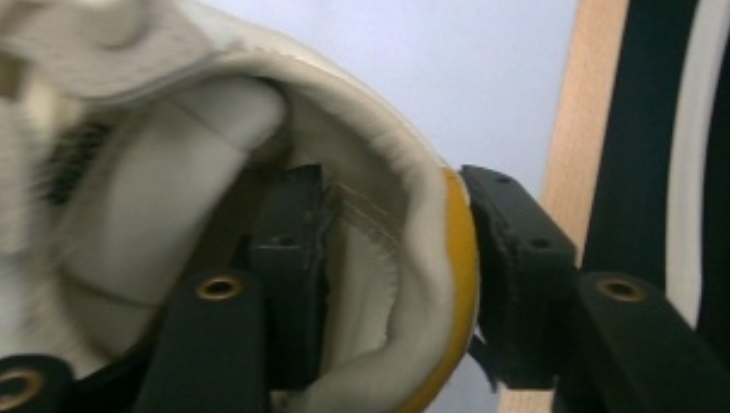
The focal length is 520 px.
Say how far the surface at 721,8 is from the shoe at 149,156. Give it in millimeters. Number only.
289
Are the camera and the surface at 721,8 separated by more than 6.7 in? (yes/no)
yes
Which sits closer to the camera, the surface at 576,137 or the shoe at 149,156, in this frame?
shoe at 149,156
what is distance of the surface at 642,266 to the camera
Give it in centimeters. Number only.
22.7
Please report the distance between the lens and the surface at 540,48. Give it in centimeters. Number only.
15.6
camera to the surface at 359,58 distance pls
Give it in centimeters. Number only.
14.6
